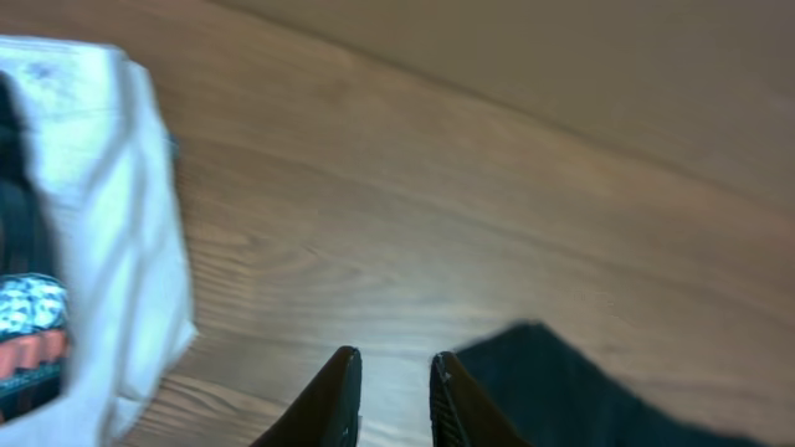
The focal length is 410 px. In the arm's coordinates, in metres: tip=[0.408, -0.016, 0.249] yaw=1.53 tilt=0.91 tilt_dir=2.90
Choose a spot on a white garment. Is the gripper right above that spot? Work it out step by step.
White garment: pixel (83, 97)
Going straight down, the gripper lands at: (317, 393)
Gap right in the image ≈ -0.175 m
Gap up in the image ≈ 0.173 m
Image right, in the arm's axes = (cos(yaw), sin(yaw)) = (cos(1.53), sin(1.53)) = (0.041, 0.999)
Image up, in the arm's axes = (-sin(yaw), cos(yaw)) = (-0.999, 0.041)
Move = gap right × image right + gap up × image up = -0.175 × (0.041, 0.999) + 0.173 × (-0.999, 0.041) = (-0.180, -0.168) m
Goal = tip + move = (0.408, -0.016) + (-0.180, -0.168) = (0.228, -0.184) m
Distance to move = √((-0.180)² + (-0.168)²) = 0.246 m
Lined up (within 0.02 m)? 0.246 ≥ 0.02, so no
